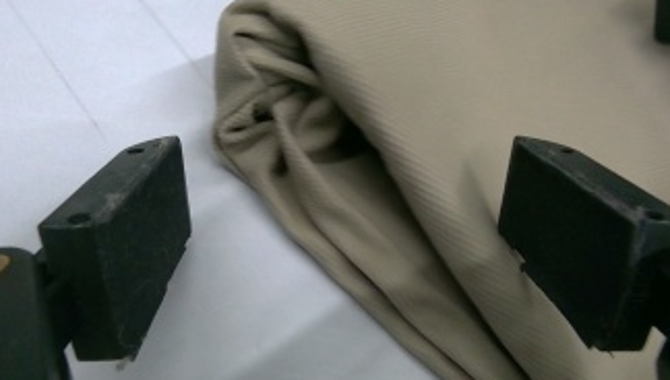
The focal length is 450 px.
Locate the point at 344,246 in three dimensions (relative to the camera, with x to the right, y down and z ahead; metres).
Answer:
(0.002, 0.014, 0.110)

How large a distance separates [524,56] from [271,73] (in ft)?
0.304

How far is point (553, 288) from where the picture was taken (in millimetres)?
87

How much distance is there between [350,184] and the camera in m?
0.113

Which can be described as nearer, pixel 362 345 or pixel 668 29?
pixel 362 345

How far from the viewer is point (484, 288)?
0.098 m

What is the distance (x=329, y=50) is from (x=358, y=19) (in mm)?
16

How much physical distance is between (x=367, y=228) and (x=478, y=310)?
0.034 meters

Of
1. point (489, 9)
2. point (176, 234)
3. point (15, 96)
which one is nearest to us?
point (176, 234)

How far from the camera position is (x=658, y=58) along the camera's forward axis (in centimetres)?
16.9

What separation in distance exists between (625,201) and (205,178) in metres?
0.091

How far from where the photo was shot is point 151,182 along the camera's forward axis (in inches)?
3.11

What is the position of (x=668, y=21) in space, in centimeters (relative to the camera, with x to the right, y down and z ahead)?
(11.6, -5.8, 15.8)

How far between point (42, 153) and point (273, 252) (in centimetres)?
6.2

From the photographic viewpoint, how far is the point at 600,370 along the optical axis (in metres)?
0.102

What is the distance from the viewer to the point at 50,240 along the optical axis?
62mm

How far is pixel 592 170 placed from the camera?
8.4 cm

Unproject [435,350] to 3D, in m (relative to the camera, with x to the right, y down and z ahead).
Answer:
(0.024, 0.038, 0.108)

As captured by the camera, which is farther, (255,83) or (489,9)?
(489,9)

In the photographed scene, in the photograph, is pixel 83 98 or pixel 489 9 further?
pixel 489 9

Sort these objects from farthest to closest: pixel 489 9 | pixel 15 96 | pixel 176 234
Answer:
pixel 489 9
pixel 15 96
pixel 176 234

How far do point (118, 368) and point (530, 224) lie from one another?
0.297 ft

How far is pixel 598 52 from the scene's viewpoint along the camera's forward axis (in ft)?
0.538
